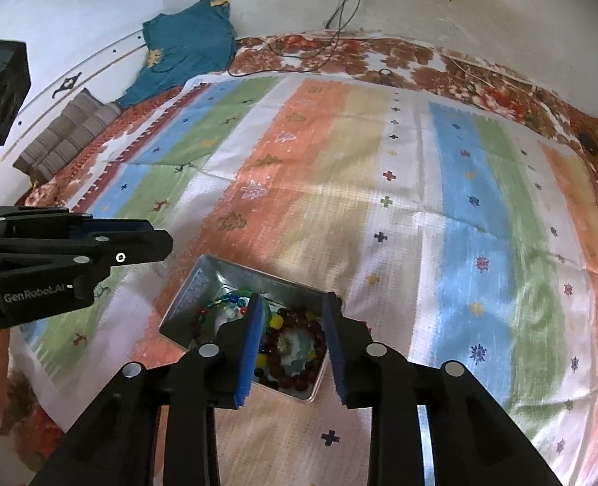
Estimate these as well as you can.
Estimate the real-world distance between the surface at (103, 244) and the surface at (217, 109). Give it in cm. 56.3
How long would a straight line from the surface at (353, 347) to the striped bedspread at pixel (423, 201) be (cm)? It may not be in the frame, in which case answer "n/a". 30.8
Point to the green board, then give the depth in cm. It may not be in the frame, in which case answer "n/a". n/a
